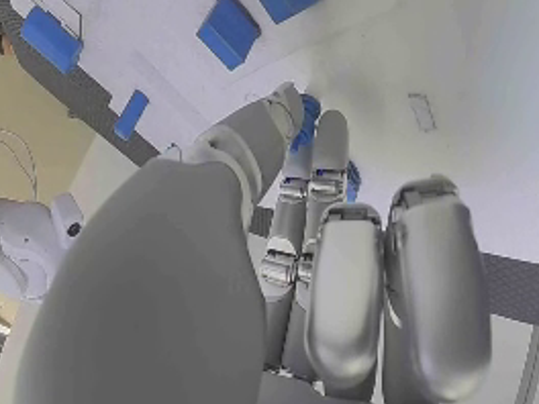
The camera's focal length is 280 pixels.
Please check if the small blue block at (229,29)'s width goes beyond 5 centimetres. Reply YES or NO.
NO
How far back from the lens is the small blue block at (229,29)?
about 4.2 inches
